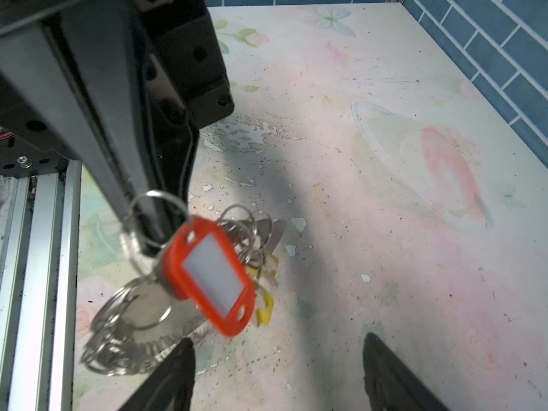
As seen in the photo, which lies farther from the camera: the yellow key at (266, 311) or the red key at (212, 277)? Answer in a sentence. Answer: Between the red key at (212, 277) and the yellow key at (266, 311), the one that lies farther from the camera is the yellow key.
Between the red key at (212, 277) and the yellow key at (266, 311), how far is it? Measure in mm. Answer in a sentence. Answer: The distance from the yellow key at (266, 311) to the red key at (212, 277) is 187 mm.
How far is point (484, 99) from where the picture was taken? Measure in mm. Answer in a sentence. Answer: Relative to the camera, point (484, 99) sits at a depth of 463 mm.
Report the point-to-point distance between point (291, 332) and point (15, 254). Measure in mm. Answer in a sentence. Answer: From point (291, 332) to point (15, 254) it is 297 mm.
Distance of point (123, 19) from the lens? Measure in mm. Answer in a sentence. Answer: From the lens, point (123, 19) is about 76 mm away.
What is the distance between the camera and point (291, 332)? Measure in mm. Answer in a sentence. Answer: The camera is separated from point (291, 332) by 236 mm.
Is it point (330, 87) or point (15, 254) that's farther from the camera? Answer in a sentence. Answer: Between point (330, 87) and point (15, 254), the object deeper in the scene is point (330, 87).
